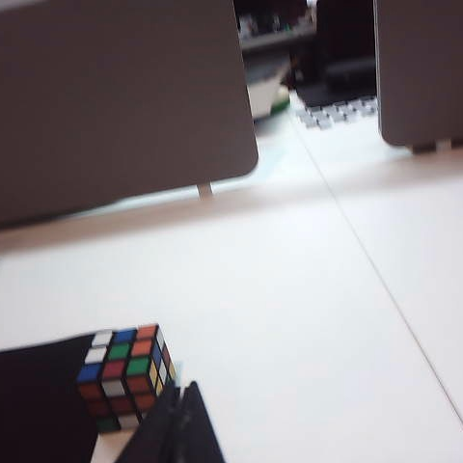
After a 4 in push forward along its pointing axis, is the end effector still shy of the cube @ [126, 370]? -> yes
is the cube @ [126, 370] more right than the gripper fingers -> no
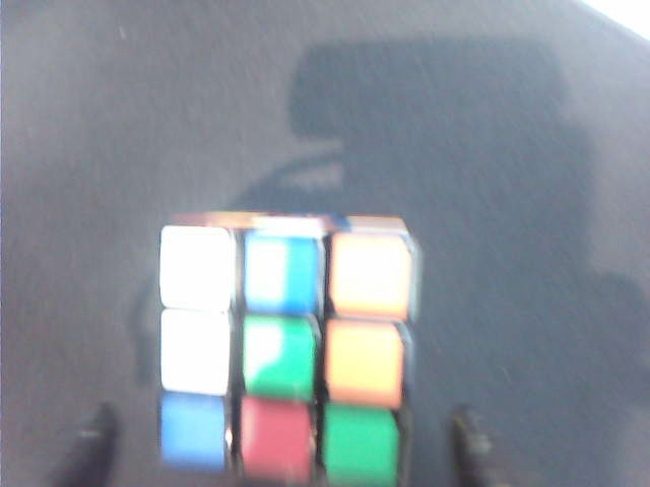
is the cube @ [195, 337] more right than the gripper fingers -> no
